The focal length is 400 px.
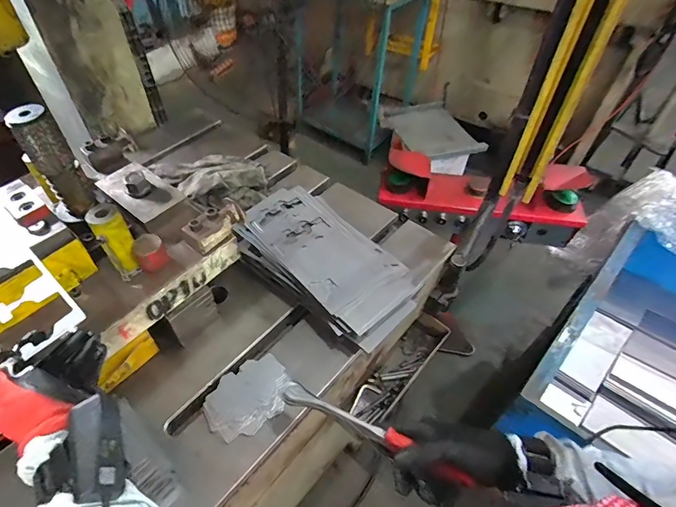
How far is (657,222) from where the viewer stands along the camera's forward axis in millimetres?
1305

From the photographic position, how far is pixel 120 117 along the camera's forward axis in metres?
0.938

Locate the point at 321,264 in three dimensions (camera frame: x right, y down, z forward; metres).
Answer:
(-0.030, 0.017, 0.638)

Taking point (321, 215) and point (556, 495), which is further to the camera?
point (321, 215)

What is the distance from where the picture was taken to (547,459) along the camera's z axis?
40.8 cm

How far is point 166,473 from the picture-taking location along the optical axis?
1.542 ft

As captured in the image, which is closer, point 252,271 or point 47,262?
point 47,262

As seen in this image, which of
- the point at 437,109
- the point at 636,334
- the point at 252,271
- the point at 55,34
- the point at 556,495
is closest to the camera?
the point at 556,495

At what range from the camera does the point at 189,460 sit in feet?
1.614

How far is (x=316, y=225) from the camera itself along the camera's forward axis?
698 millimetres

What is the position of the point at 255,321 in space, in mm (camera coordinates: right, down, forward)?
(-142, 115, 663)

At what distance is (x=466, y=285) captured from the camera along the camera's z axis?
2.025 m

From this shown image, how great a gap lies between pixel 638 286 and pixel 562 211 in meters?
0.556

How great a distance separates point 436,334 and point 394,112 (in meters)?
2.064

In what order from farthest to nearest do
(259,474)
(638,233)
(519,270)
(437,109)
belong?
(437,109) → (519,270) → (638,233) → (259,474)

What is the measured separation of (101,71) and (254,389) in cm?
81.2

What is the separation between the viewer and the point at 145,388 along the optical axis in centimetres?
54.0

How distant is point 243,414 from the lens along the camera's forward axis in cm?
53.0

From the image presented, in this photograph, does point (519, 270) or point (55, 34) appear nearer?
point (55, 34)

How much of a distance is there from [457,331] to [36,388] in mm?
1691

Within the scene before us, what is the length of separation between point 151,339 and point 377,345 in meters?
0.347

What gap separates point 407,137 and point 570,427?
7.000 feet

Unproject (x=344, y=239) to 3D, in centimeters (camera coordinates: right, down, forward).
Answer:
(0.8, -2.3, 68.0)
